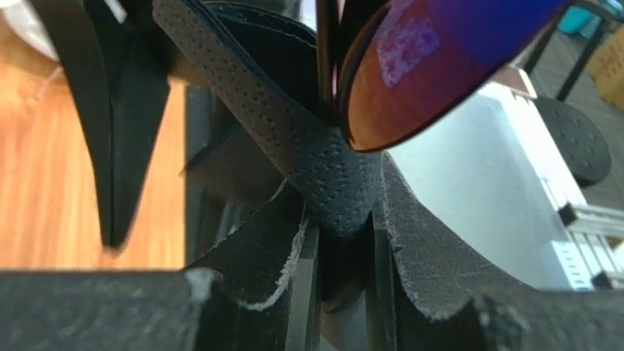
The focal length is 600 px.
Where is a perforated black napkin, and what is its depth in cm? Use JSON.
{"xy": [285, 117], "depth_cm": 10.2}
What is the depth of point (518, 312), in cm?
3.4
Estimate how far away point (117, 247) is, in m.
0.247
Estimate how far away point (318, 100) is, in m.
0.104
